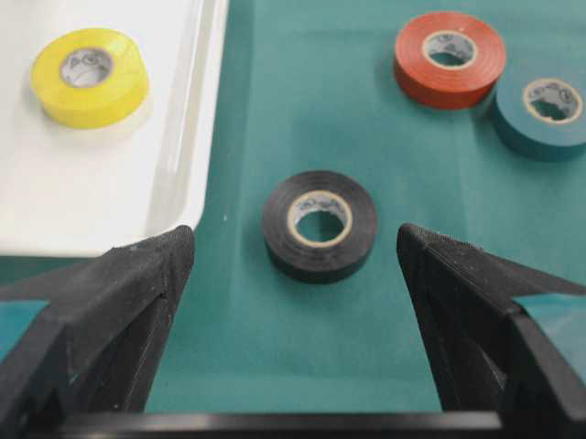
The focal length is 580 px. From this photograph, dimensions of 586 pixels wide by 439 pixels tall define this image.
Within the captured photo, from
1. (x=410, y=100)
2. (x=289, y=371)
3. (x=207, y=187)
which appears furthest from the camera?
(x=410, y=100)

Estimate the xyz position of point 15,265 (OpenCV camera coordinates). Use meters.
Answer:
(-0.158, 0.030, 0.340)

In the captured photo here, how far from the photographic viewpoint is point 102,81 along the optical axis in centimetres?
38.0

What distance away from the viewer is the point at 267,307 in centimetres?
32.8

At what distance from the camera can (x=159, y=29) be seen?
434mm

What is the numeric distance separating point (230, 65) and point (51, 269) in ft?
0.61

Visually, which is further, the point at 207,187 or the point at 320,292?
the point at 207,187

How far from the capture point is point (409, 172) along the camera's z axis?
369mm

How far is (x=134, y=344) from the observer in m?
0.13

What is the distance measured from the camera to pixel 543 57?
41.4 centimetres

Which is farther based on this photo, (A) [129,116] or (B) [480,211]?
(A) [129,116]

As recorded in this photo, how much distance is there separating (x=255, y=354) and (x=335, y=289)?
5.8 centimetres

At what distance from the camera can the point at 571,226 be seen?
1.142 feet

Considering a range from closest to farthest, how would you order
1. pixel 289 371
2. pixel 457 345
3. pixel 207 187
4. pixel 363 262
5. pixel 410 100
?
pixel 457 345 → pixel 289 371 → pixel 363 262 → pixel 207 187 → pixel 410 100

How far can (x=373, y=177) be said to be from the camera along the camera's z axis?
36.8 cm

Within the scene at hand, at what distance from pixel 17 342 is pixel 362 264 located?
0.851 feet

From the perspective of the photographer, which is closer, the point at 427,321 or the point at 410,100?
the point at 427,321

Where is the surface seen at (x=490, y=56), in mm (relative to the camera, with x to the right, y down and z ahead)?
(137, -107, 391)

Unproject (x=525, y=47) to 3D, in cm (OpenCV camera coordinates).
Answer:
(17.3, -12.1, 41.9)

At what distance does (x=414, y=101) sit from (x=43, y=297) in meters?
0.34

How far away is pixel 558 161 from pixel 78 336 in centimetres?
34.8

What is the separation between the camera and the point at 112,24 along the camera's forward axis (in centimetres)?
43.7

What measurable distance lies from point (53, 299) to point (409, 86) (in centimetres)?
33.2
